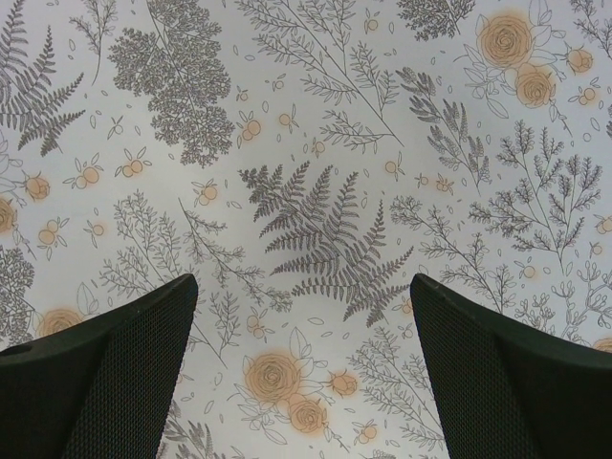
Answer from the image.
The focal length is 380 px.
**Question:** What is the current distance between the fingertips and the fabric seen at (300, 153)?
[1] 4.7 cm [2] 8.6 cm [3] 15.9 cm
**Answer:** 3

